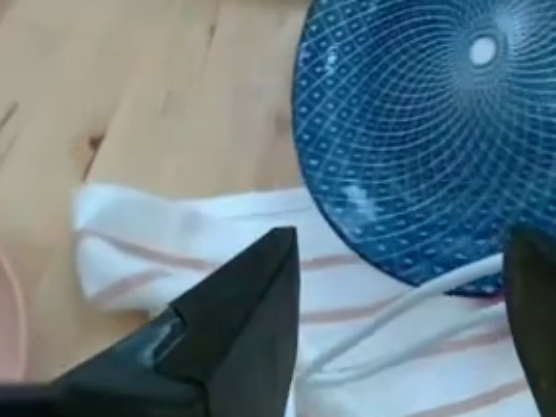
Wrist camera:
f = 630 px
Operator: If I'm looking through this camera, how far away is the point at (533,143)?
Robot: 26.5 centimetres
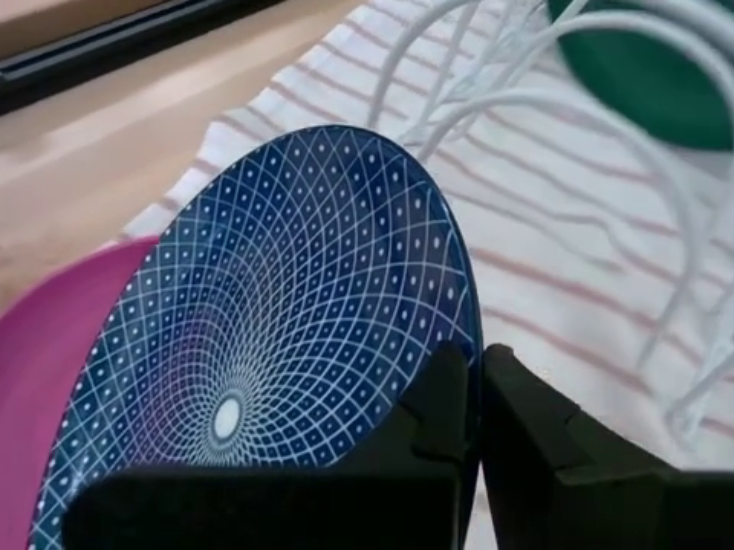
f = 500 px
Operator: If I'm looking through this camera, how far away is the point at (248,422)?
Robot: 15.0 centimetres
